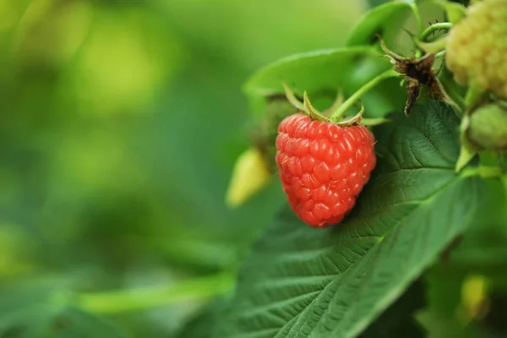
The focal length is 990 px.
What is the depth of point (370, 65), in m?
0.230
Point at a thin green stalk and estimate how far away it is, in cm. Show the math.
Location: (155, 295)
Endpoints: (77, 305), (232, 283)
Apparent span = √((232 - 77)² + (305 - 283)²) = 157 px
True span ≈ 4.8 cm
Depth = focal length × true span / apparent span = 990 × 4.8 / 157 = 30.3 cm
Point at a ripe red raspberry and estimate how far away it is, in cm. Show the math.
Location: (323, 166)
Endpoints: (318, 121), (329, 224)
Apparent span = √((329 - 318)² + (224 - 121)²) = 104 px
True span ≈ 2.1 cm
Depth = focal length × true span / apparent span = 990 × 2.1 / 104 = 20.0 cm
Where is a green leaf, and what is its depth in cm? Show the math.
Location: (328, 80)
Endpoints: (245, 84), (397, 80)
Apparent span = √((397 - 245)² + (84 - 80)²) = 152 px
True span ≈ 3.5 cm
Depth = focal length × true span / apparent span = 990 × 3.5 / 152 = 22.8 cm
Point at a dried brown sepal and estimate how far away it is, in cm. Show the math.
Location: (417, 77)
Endpoints: (378, 35), (458, 108)
Apparent span = √((458 - 378)² + (108 - 35)²) = 108 px
True span ≈ 2.1 cm
Depth = focal length × true span / apparent span = 990 × 2.1 / 108 = 19.2 cm
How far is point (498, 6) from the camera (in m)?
0.175
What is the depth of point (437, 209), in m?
0.190
